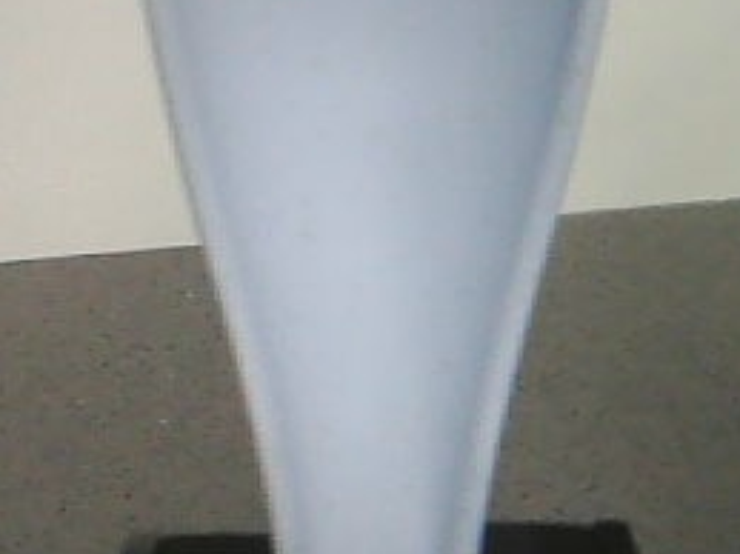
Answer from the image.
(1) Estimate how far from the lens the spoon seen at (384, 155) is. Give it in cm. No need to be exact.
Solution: 10 cm
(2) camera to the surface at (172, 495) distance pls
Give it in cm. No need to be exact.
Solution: 55 cm
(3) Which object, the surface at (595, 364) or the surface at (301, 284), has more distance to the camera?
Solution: the surface at (595, 364)
